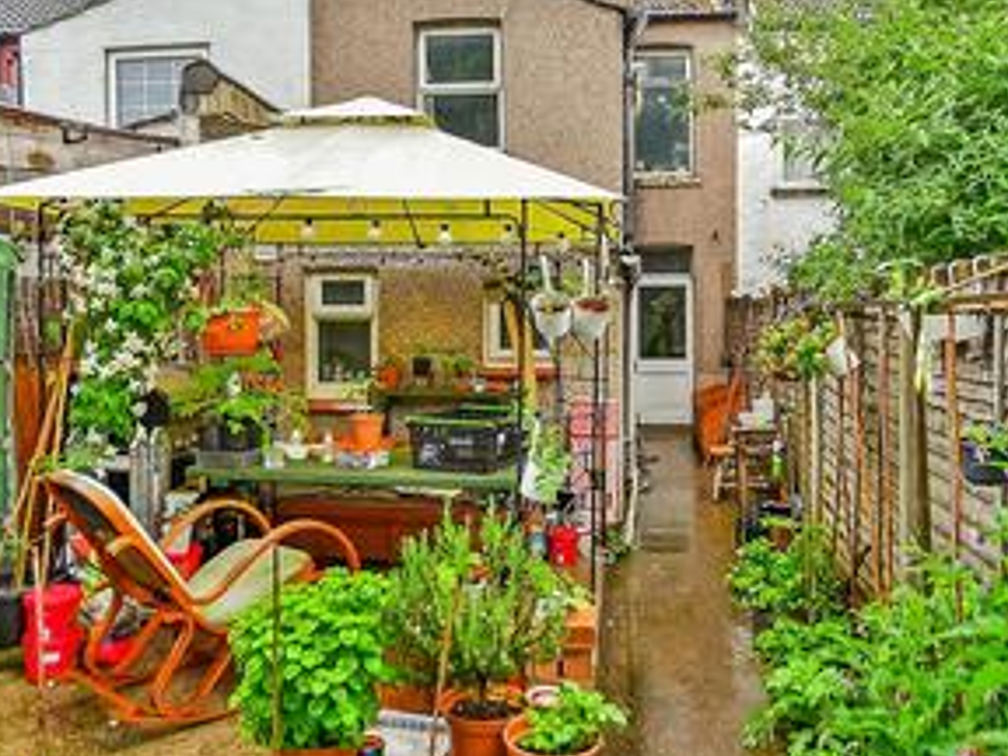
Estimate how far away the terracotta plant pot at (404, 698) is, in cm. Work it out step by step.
Opposite edges: (379, 695), (435, 700)
Actual size ≈ 21.5 cm
Size in pixels = √((435 - 379)² + (700 - 695)²) = 56 px
Focal length ≈ 990 px
Distance from the camera = focal length × actual size / size in pixels = 990 × 21.5 / 56 = 380.1 cm
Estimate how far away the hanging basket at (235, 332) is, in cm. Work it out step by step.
Opposite edges: (200, 332), (262, 332)
Actual size ≈ 35.2 cm
Size in pixels = 262 - 200 = 62 px
Distance from the camera = focal length × actual size / size in pixels = 990 × 35.2 / 62 = 562.1 cm
